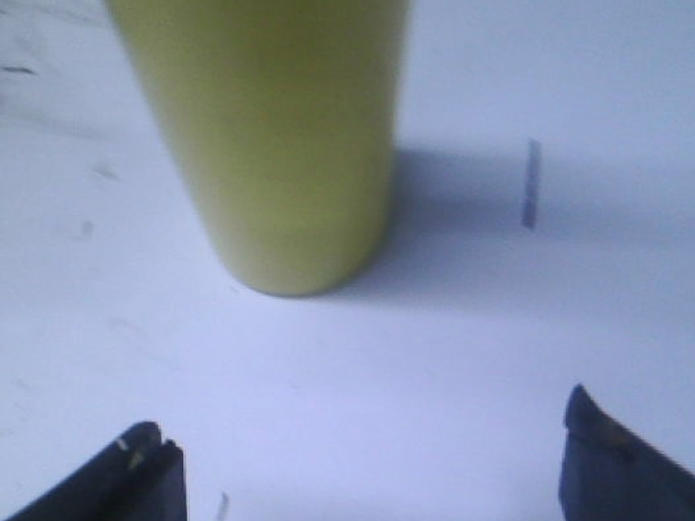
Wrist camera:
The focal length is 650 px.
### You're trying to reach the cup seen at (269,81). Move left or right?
left

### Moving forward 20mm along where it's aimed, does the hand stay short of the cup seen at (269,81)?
yes

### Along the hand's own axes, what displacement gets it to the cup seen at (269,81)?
left: 20mm, up: 64mm and forward: 34mm

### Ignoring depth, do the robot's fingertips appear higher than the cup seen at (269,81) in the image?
no

